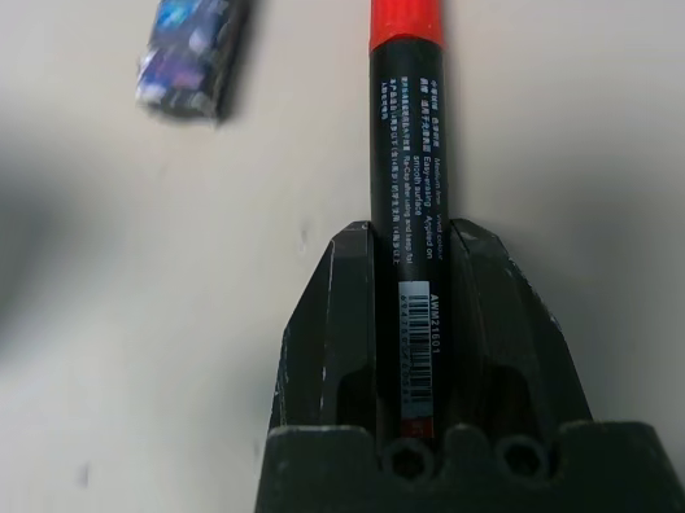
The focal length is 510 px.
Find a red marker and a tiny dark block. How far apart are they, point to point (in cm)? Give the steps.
Red marker: at (405, 132), depth ≈ 11.6 cm
Tiny dark block: at (195, 33), depth ≈ 12.7 cm
Offset across the image ≈ 5.8 cm
Depth offset = 12.7 - 11.6 = 1.1 cm
Distance = √(offset across the image² + depth offset²) = √(5.8² + 1.1²) = 5.9 cm
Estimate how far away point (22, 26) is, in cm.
14.5
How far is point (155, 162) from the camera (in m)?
0.135
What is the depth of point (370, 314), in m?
0.088
